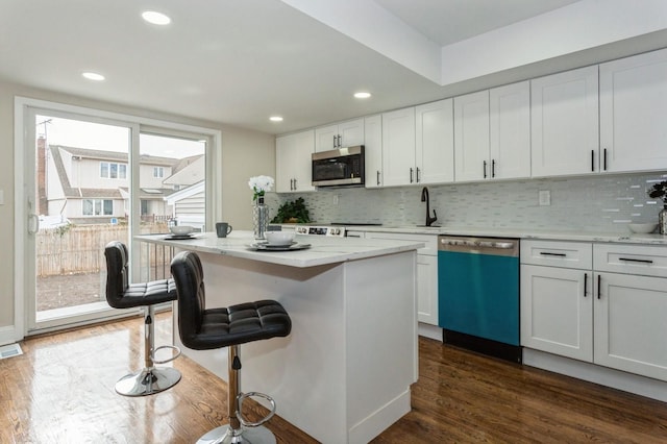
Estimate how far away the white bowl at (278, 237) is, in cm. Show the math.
Edge pixels: (264, 237), (295, 235)
True size ~ 14.6 cm
Apparent size = sqrt((295 - 264)**2 + (237 - 235)**2) = 31 px
Focal length ~ 360 px
Depth = focal length * true size / apparent size = 360 * 14.6 / 31 = 169.5 cm
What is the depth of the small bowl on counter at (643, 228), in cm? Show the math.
Edge pixels: (628, 228), (657, 228)
True size ~ 19.5 cm
Apparent size = 657 - 628 = 29 px
Depth = focal length * true size / apparent size = 360 * 19.5 / 29 = 242.1 cm
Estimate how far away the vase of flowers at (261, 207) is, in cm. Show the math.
Edge pixels: (256, 175), (264, 238)
True size ~ 39.8 cm
Apparent size = sqrt((264 - 256)**2 + (238 - 175)**2) = 64 px
Depth = focal length * true size / apparent size = 360 * 39.8 / 64 = 223.9 cm
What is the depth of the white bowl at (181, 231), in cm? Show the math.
Edge pixels: (169, 230), (194, 231)
True size ~ 17.5 cm
Apparent size = sqrt((194 - 169)**2 + (231 - 230)**2) = 25 px
Depth = focal length * true size / apparent size = 360 * 17.5 / 25 = 252.0 cm
